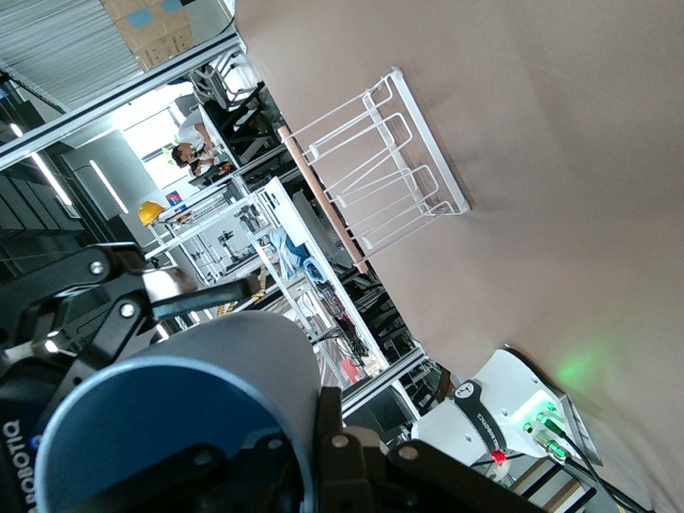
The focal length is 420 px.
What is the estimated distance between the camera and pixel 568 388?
669mm

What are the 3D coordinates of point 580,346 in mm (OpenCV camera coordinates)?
(329, 123, 572)

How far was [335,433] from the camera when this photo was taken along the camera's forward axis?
0.12 m

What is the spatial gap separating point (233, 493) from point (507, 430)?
0.73 m

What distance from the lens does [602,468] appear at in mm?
723

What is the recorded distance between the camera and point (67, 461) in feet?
0.42

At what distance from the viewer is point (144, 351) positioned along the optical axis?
12.8 cm

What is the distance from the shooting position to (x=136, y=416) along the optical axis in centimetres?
15.5

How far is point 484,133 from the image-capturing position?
1.631ft

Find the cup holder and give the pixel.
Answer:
(374, 171)

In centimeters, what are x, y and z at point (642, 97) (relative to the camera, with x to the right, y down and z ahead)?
(22.6, -12.2, 31.1)

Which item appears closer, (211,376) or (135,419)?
(135,419)

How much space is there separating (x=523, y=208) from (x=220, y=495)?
50.5cm

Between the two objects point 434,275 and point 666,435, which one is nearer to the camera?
point 666,435

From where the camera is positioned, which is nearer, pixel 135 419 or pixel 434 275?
pixel 135 419

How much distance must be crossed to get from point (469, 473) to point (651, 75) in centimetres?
33.1

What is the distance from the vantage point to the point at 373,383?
1540mm

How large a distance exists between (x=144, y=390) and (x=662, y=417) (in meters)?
0.59
